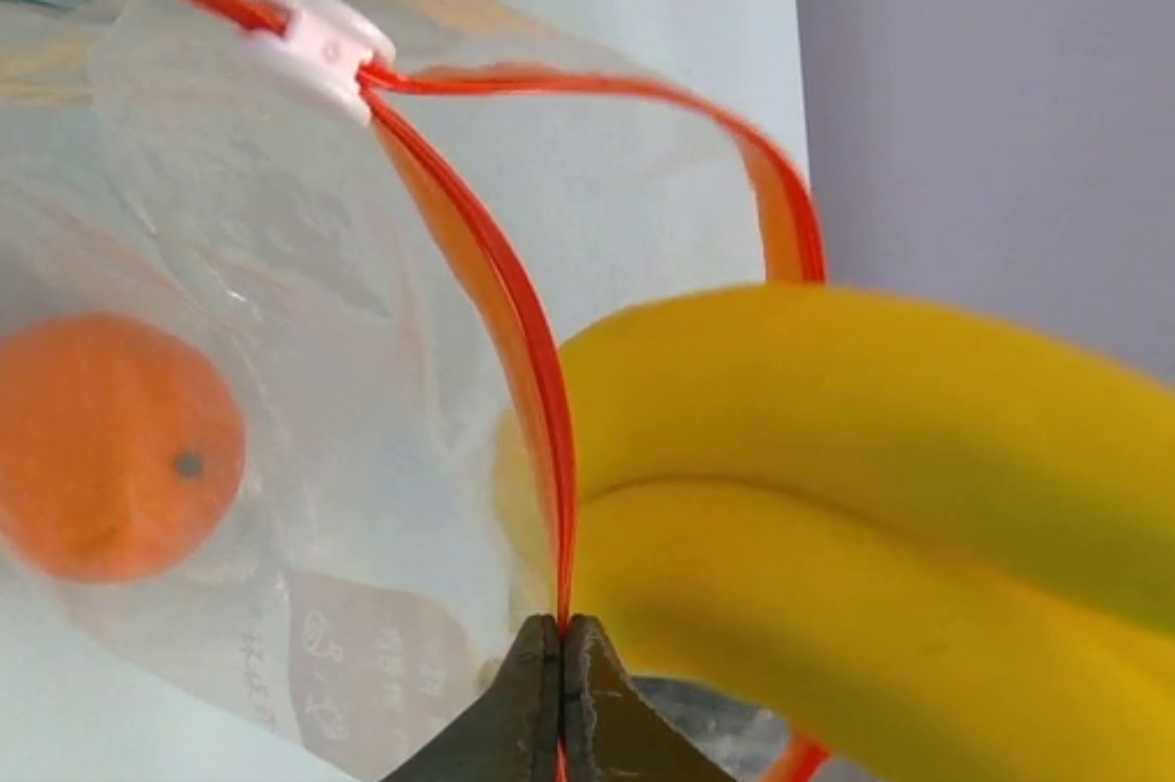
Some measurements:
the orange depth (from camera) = 28.6 cm
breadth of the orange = 8.7 cm
